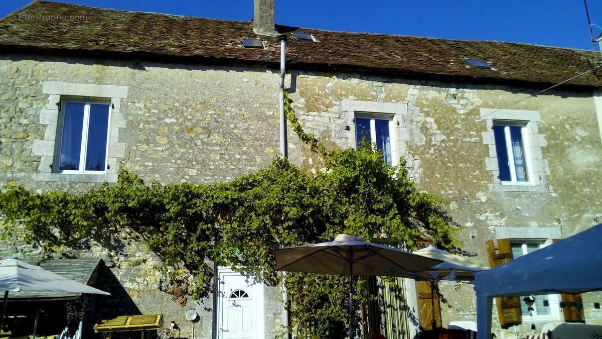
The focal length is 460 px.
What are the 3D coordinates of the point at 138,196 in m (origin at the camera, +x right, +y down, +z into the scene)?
(-2.35, 0.39, 6.64)

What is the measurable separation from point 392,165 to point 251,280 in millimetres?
3184

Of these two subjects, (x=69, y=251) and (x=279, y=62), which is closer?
(x=69, y=251)

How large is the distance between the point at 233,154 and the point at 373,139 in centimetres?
258

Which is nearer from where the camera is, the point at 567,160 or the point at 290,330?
the point at 290,330

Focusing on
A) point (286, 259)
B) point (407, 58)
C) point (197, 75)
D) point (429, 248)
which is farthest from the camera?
point (407, 58)

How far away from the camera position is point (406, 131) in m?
8.23

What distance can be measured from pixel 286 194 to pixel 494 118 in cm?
437

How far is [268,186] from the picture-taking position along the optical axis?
23.6ft

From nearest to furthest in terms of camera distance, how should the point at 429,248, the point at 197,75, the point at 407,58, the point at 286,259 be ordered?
the point at 286,259 < the point at 429,248 < the point at 197,75 < the point at 407,58

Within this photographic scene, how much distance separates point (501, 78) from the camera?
28.5 ft

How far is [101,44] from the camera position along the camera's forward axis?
24.7 feet

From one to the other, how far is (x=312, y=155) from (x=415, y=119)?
2.08 metres

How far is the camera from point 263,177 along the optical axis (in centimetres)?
733

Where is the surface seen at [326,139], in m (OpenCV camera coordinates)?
(0.44, -0.51, 7.93)

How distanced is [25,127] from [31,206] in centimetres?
133

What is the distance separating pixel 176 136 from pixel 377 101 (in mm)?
3572

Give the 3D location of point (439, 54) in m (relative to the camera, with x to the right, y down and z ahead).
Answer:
(2.96, -2.46, 9.86)

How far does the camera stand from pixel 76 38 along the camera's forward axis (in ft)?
25.2

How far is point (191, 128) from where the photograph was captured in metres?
7.44

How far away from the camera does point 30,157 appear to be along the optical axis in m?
6.80

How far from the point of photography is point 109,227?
6766mm

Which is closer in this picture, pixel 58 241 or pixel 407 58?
pixel 58 241
